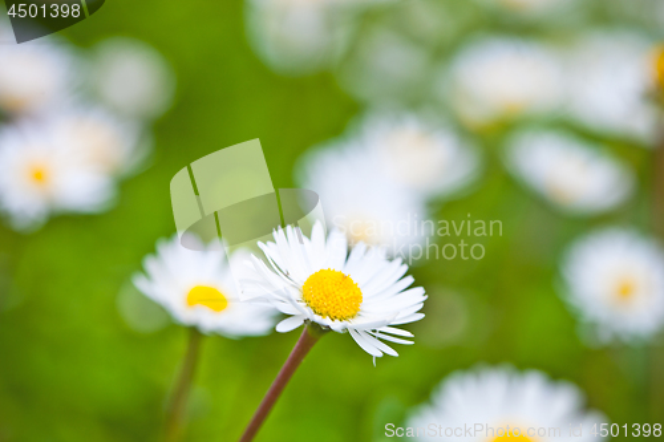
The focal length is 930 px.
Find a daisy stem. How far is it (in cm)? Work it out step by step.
Pixel: (283, 378)
Edges: (243, 441), (315, 325)
Span in the image = sqrt((315 - 243)^2 + (441 - 325)^2) = 137 px
Actual span: about 1.8 cm
Depth = focal length * actual span / span in the image = 930 * 1.8 / 137 = 12.2 cm
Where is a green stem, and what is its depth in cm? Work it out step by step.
Pixel: (182, 388)
Edges: (169, 441), (197, 329)
Span in the image = sqrt((197 - 169)^2 + (441 - 329)^2) = 115 px
Actual span: about 2.0 cm
Depth = focal length * actual span / span in the image = 930 * 2.0 / 115 = 16.2 cm
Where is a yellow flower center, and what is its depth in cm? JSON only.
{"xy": [332, 295], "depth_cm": 12.4}
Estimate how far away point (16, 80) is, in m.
0.226
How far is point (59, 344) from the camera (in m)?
0.214
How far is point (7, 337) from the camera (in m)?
0.210
